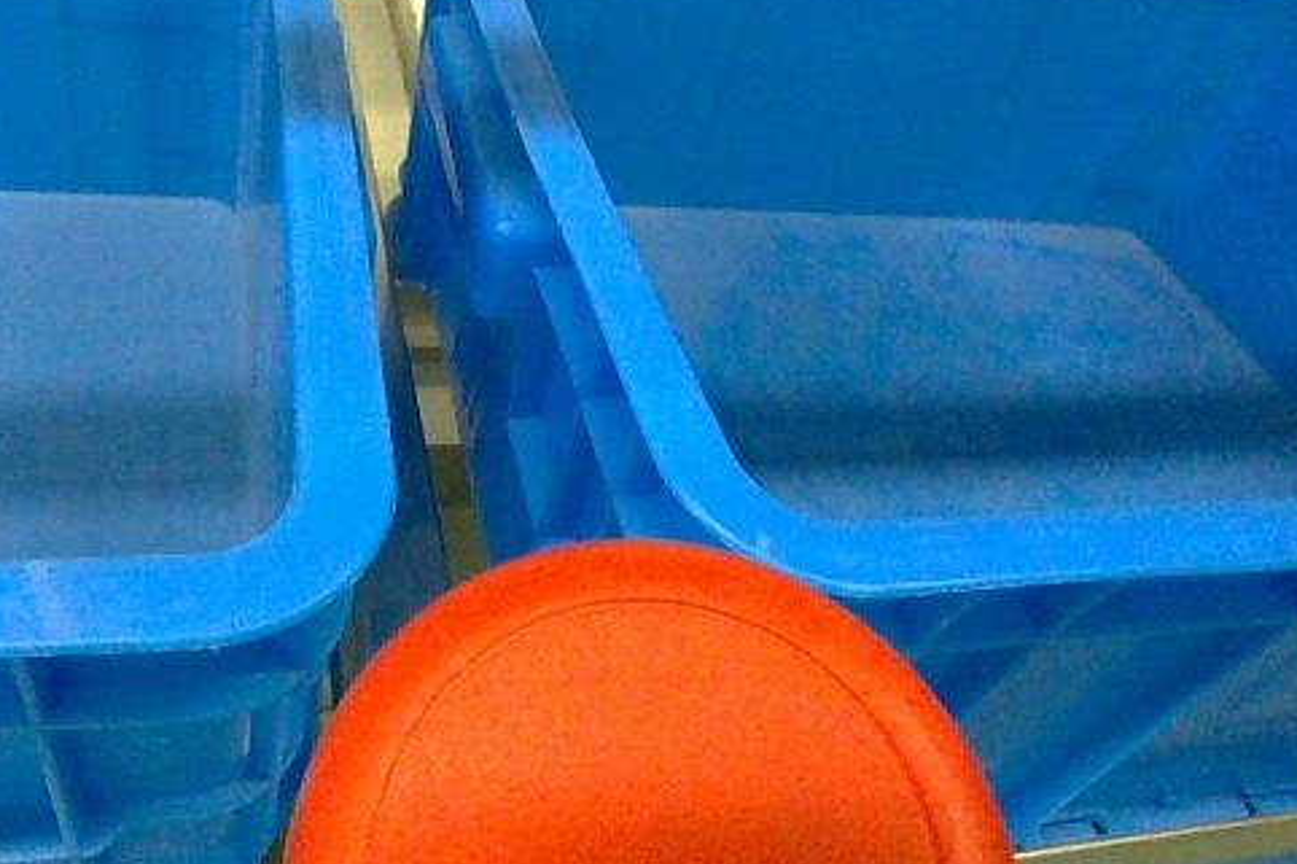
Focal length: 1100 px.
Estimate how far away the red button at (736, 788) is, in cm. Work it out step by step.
Physical span ≈ 3.8 cm
Endpoints: (302, 788), (988, 788)
Span in the image = 988 - 302 = 686 px
Depth = focal length * physical span / span in the image = 1100 * 3.8 / 686 = 6.1 cm
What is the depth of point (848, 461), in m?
0.437
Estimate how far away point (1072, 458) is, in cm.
46.2
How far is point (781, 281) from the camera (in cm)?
49.9
